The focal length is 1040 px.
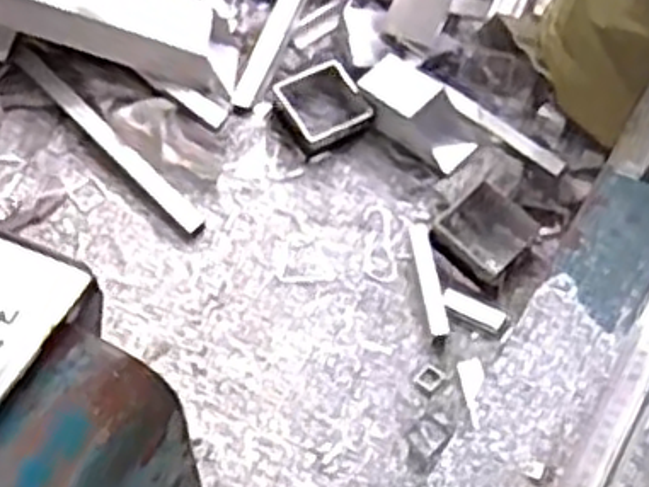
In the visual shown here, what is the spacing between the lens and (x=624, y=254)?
3.425 ft

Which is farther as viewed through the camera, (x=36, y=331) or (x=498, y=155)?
(x=498, y=155)

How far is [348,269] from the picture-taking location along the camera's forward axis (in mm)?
1322

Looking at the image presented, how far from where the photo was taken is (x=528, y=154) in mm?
1387

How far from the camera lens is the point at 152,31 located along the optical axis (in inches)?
53.08

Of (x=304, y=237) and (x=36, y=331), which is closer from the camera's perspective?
(x=36, y=331)

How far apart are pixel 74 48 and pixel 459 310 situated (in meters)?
0.599

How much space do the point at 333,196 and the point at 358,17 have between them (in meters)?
0.267

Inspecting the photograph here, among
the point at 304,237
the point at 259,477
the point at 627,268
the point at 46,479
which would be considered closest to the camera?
the point at 46,479

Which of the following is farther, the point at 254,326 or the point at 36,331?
the point at 254,326

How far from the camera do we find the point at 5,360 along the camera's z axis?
1.088 ft

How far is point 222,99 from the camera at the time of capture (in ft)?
4.575

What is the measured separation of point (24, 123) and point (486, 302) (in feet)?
2.111

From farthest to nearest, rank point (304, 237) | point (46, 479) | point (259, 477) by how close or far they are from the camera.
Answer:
1. point (304, 237)
2. point (259, 477)
3. point (46, 479)

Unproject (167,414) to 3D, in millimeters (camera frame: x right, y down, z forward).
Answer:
(-51, 56, 336)

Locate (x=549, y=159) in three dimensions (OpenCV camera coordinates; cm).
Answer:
(29.5, -11.1, 138.2)

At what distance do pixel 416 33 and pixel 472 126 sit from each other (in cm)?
15.1

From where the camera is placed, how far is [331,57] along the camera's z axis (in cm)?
143.5

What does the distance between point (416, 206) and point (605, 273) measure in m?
0.364

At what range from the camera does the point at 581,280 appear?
1048mm

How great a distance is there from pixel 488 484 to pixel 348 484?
1.074ft

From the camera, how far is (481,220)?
53.22 inches

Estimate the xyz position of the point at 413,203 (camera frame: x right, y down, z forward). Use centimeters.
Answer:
(11.5, -5.2, 136.3)
